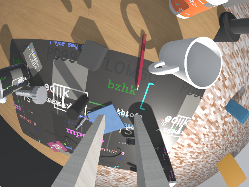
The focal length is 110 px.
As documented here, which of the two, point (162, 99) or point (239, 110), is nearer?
point (162, 99)

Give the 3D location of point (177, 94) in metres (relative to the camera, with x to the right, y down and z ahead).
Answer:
(0.131, 0.002, 0.245)

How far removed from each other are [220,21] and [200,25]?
3.17 inches

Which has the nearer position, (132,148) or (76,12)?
(76,12)

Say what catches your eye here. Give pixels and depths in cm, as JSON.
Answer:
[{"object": "can", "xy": [166, 165], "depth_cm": 24.0}, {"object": "cylinder", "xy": [77, 107], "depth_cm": 19.7}, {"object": "tile", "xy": [110, 118], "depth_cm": 26.6}, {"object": "block", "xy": [92, 55], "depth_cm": 17.5}, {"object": "mug", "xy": [197, 63], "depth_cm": 17.0}, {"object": "pencil", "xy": [141, 60], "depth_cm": 21.1}]

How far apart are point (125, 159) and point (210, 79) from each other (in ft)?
1.166

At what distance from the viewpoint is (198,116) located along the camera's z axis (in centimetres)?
111.6

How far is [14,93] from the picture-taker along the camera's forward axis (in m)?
0.255

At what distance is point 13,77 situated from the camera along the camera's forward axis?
0.552 feet

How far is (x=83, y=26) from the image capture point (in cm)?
19.2

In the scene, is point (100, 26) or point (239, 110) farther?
point (239, 110)

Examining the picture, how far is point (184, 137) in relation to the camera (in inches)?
48.80

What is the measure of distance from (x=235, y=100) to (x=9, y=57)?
7.341ft

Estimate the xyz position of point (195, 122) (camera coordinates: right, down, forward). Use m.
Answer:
(0.896, 0.363, 1.148)

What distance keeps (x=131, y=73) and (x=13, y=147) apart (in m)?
0.704

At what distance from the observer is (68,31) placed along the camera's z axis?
0.194m

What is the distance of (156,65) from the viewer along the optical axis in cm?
19.1

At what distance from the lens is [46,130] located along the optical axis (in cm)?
30.5
